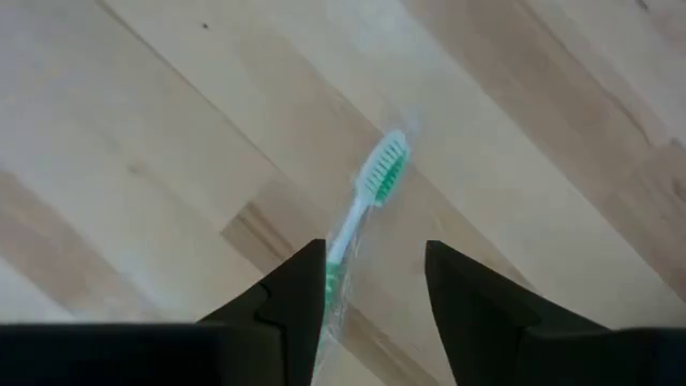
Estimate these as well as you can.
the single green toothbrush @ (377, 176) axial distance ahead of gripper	5.1 cm
